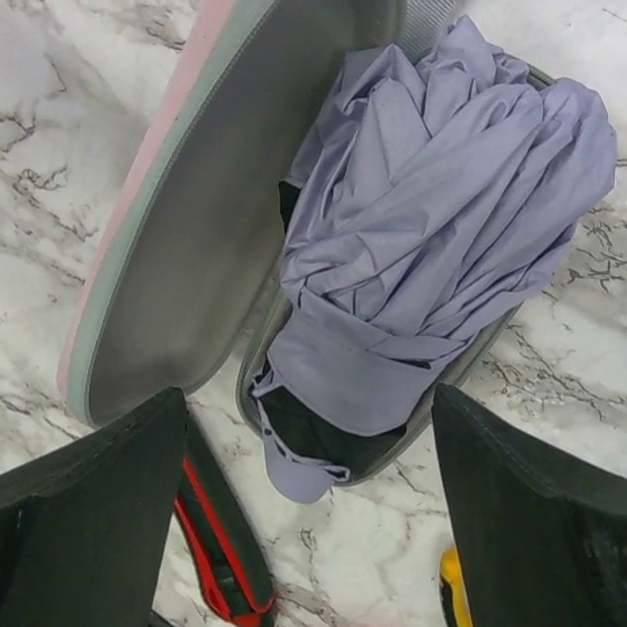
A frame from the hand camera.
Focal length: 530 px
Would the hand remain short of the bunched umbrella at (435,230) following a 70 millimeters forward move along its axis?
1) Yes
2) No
2)

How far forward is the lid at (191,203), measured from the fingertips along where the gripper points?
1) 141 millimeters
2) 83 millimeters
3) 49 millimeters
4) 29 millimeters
3)

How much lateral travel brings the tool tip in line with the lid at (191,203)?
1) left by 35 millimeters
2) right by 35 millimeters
1)

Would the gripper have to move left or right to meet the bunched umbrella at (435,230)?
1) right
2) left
1)

